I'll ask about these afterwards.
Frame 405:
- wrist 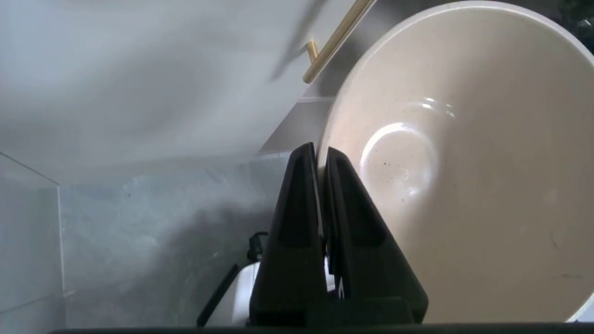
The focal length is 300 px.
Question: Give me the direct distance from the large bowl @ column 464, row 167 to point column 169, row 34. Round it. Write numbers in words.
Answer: Ten inches.

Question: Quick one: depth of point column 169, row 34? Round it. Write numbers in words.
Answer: Ten inches.

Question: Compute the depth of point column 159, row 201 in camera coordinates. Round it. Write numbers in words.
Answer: Thirty inches.

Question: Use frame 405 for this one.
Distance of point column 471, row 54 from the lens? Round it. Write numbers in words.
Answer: Six inches.

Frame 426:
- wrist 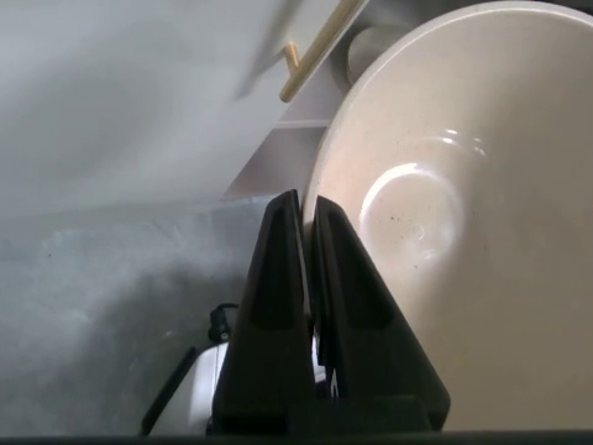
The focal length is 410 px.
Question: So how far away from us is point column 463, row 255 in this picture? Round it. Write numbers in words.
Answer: Seven inches.

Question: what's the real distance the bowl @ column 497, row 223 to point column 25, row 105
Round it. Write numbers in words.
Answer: Thirteen inches.

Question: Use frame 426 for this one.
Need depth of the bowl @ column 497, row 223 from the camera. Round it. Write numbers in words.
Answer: Seven inches.

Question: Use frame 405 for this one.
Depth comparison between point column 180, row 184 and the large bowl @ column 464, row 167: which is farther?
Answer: Point column 180, row 184.

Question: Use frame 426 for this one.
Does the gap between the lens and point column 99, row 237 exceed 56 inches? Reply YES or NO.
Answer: NO.

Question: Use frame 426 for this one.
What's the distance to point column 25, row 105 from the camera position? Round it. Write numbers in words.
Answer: Eleven inches.

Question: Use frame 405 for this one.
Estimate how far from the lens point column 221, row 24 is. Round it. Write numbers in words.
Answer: Ten inches.

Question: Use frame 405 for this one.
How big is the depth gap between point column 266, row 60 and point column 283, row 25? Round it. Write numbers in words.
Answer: Two inches.

